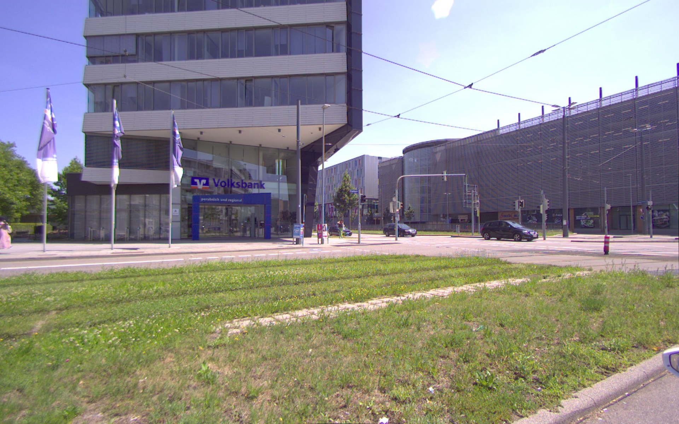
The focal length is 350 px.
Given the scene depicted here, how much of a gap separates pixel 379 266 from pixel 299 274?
2602 mm

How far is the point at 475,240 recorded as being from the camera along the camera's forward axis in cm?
2447

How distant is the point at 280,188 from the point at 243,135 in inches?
264

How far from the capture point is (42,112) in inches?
596

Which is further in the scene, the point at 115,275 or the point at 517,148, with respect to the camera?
the point at 517,148

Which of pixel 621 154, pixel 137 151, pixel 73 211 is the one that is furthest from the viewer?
pixel 621 154

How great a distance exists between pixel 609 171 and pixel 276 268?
7128 cm

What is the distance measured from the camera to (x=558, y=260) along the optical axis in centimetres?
1227

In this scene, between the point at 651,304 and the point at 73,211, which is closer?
the point at 651,304

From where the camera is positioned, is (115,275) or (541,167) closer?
(115,275)

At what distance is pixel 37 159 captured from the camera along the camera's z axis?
14.8 meters

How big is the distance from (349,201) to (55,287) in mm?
30017

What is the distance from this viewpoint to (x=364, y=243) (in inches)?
843

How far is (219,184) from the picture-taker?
101 feet

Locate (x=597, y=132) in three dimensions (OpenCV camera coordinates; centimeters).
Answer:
(4626, -1431, 6309)

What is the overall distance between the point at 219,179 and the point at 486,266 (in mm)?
25964

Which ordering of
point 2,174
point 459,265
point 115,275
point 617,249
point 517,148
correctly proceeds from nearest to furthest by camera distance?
point 115,275, point 459,265, point 617,249, point 2,174, point 517,148

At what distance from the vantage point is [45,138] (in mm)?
15063

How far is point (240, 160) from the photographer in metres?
32.2

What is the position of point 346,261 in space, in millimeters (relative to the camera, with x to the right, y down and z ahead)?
(154, 1566, 12096)

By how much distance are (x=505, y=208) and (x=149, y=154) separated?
73.9 meters

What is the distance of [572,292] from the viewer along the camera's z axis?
21.7 feet

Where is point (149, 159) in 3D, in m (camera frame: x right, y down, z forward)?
(-15.96, -4.36, 28.83)
